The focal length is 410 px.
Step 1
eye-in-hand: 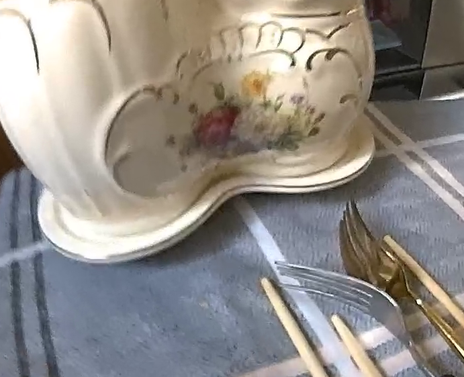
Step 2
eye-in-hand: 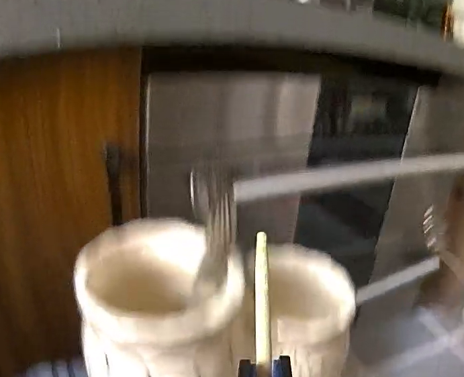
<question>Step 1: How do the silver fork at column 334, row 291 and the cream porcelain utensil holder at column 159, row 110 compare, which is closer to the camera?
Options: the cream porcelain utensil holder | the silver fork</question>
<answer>the cream porcelain utensil holder</answer>
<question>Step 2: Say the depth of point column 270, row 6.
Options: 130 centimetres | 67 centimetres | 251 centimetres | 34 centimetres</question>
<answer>34 centimetres</answer>
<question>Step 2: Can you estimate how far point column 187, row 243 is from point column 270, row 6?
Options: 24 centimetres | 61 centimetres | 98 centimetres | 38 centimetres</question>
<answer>24 centimetres</answer>
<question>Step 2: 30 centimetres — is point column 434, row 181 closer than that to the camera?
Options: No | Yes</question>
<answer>No</answer>
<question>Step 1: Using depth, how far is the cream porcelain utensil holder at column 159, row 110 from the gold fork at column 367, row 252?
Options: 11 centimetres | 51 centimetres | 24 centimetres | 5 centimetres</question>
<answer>11 centimetres</answer>
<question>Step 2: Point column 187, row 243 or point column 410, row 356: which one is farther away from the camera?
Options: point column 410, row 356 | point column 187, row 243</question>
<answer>point column 410, row 356</answer>
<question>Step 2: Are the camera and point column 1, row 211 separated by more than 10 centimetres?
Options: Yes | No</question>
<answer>Yes</answer>
